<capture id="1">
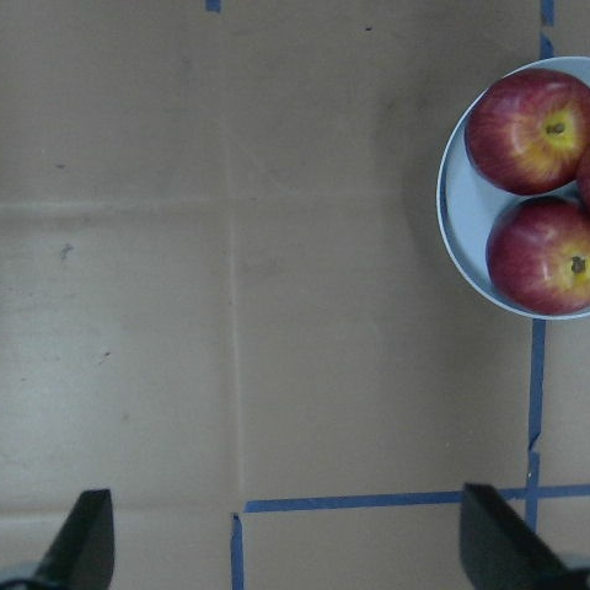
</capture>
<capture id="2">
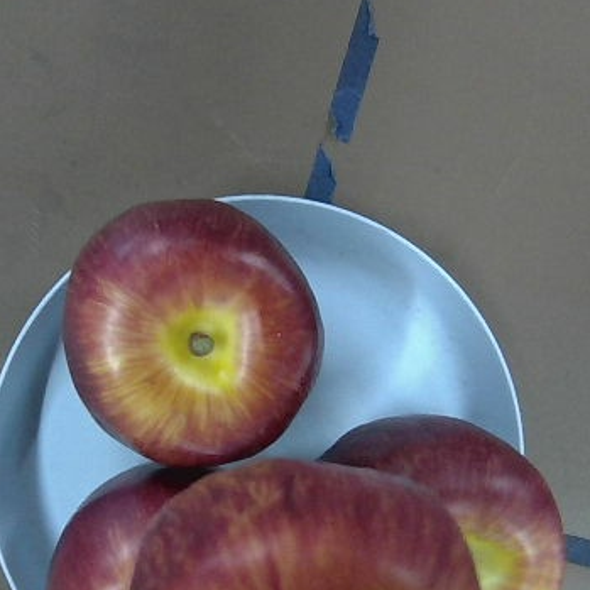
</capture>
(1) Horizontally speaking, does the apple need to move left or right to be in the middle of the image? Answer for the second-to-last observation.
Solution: left
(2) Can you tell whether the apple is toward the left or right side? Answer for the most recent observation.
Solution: left
